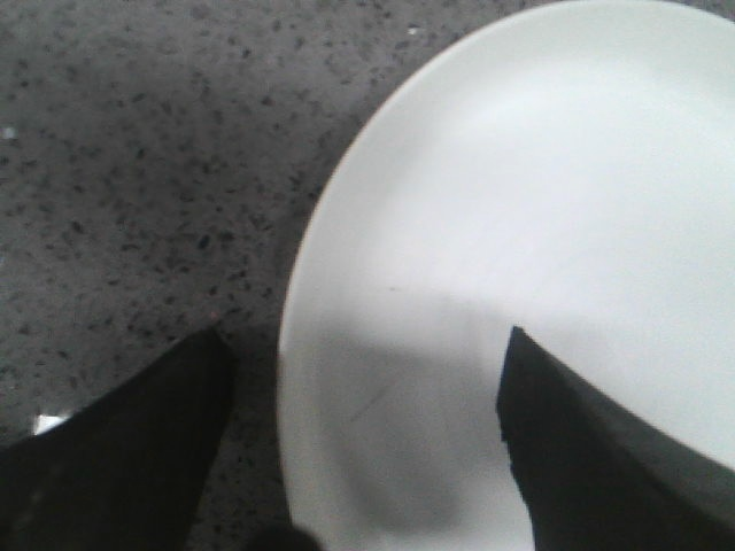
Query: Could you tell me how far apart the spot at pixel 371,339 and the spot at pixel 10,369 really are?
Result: ~8.0 centimeters
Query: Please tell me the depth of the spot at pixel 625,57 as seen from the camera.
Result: Somewhere near 15.5 centimeters.
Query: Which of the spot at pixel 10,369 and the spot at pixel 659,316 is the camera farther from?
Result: The farther one is the spot at pixel 659,316.
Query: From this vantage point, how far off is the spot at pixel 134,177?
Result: 13.5 centimeters.
